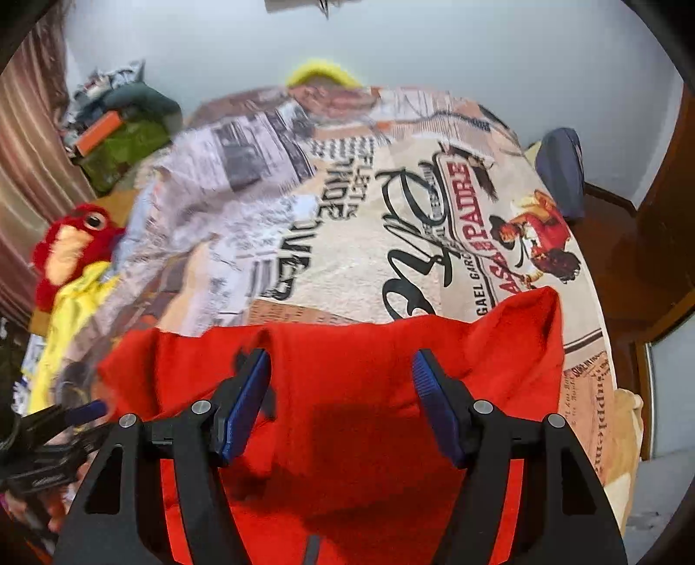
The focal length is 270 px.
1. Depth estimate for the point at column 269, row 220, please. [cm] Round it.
The point at column 269, row 220 sits about 39 cm away.
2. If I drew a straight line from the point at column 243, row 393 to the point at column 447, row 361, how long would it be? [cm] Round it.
Just about 16 cm.
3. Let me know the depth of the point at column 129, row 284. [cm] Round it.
38 cm or so.
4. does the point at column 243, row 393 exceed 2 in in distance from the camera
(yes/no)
Yes.
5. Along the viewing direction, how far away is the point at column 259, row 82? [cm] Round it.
Maybe 100 cm.
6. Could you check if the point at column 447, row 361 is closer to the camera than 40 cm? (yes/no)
Yes.
